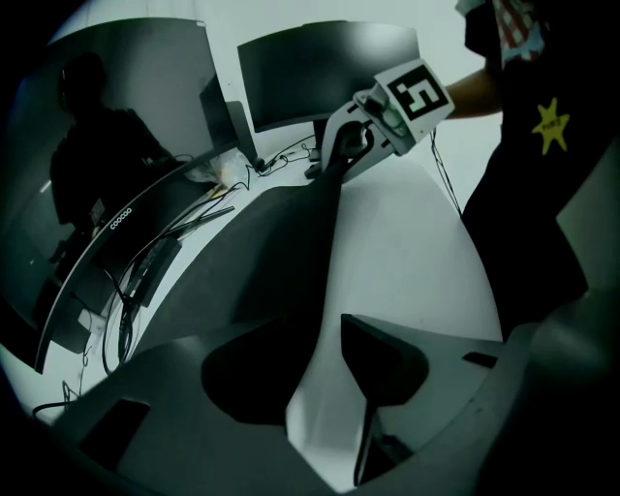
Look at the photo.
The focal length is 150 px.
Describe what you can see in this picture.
A wide-angle view shows a white table with two dark monitors and loose cables, a dark sheet stretched between the near gripper jaws and another gripper with a square black-and-white marker, and a person in dark clothing on the right.
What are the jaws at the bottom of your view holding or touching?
They seem to be gripping the near end of a dark, flat sheet that looks like cloth or a mat.
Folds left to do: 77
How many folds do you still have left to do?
I have 77 folds left to do.
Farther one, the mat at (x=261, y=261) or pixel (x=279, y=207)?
Probably pixel (x=279, y=207).
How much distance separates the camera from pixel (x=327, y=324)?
Roughly 11.3 cm.
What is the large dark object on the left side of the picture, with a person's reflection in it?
It is a monitor with a dark, reflective screen.
